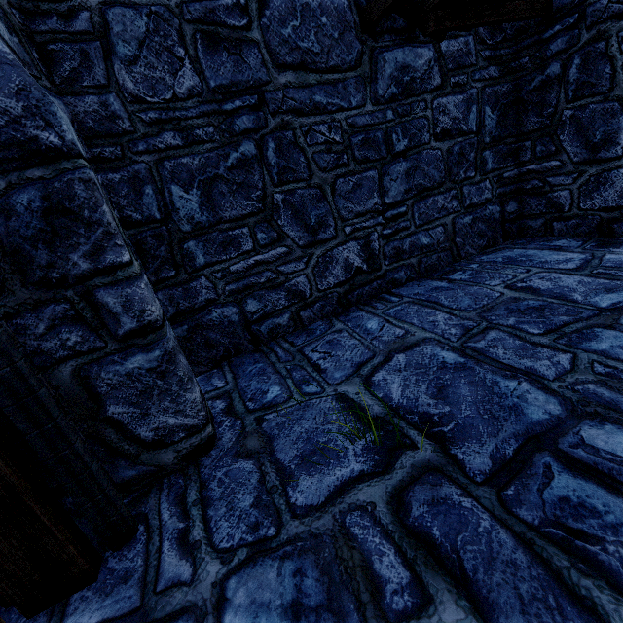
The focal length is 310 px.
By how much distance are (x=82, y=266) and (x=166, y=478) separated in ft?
5.52

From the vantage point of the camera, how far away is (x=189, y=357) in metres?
3.79

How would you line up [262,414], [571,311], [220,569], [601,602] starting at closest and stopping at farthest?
[601,602]
[220,569]
[262,414]
[571,311]

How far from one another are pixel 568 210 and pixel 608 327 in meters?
3.04

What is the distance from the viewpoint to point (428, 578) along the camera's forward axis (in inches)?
55.6

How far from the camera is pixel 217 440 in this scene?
2.65m

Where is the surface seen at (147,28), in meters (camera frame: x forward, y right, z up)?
(3.00, -1.58, 2.72)

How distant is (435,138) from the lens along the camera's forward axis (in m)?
4.49

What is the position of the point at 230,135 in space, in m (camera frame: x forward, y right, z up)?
(3.48, -0.91, 1.97)

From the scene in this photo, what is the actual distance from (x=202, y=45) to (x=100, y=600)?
4.57m

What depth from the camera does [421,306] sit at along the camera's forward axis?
13.3 feet

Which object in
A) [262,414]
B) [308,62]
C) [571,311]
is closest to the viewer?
[262,414]

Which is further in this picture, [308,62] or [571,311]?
[308,62]

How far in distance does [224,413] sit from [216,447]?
446 mm

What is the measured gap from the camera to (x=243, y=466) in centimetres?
232

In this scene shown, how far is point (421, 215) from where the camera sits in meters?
4.72

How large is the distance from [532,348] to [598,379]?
0.52 m

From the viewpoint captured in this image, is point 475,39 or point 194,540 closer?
point 194,540

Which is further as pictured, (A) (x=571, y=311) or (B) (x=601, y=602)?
(A) (x=571, y=311)

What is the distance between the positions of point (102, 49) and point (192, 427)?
3.55 meters

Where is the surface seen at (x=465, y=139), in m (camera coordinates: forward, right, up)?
(4.70, 2.33, 2.59)

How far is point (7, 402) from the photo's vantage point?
1.55 m

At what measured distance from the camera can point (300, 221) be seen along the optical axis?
13.2ft
